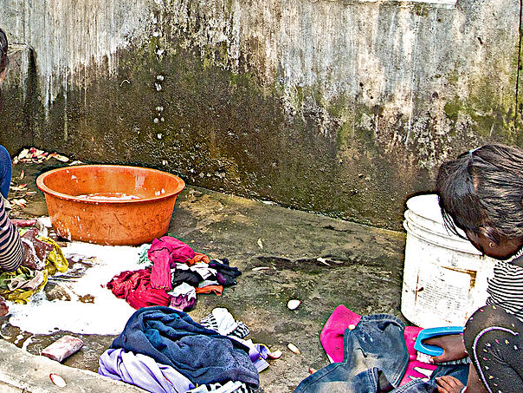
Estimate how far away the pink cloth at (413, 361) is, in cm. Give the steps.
Endpoints: (410, 325), (406, 383)
True size: about 23.2 cm
Size in pixels = sqrt((410 - 406)^2 + (383 - 325)^2) = 58 px
Focal length: about 800 px
Distance from the camera = focal length * true size / size in pixels = 800 * 23.2 / 58 = 320.0 cm
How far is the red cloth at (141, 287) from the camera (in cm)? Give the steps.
Endpoints: (105, 285), (169, 303)
True size: about 32.3 cm
Size in pixels = sqrt((169 - 105)^2 + (303 - 285)^2) = 66 px
Distance from the camera = focal length * true size / size in pixels = 800 * 32.3 / 66 = 391.5 cm
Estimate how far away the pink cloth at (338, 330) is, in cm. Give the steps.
Endpoints: (349, 309), (328, 358)
True size: about 24.1 cm
Size in pixels = sqrt((349 - 328)^2 + (358 - 309)^2) = 53 px
Distance from the camera = focal length * true size / size in pixels = 800 * 24.1 / 53 = 363.8 cm
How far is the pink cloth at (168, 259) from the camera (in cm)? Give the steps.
Endpoints: (167, 235), (167, 291)
True size: about 28.9 cm
Size in pixels = 291 - 235 = 56 px
Distance from the camera = focal length * true size / size in pixels = 800 * 28.9 / 56 = 412.9 cm
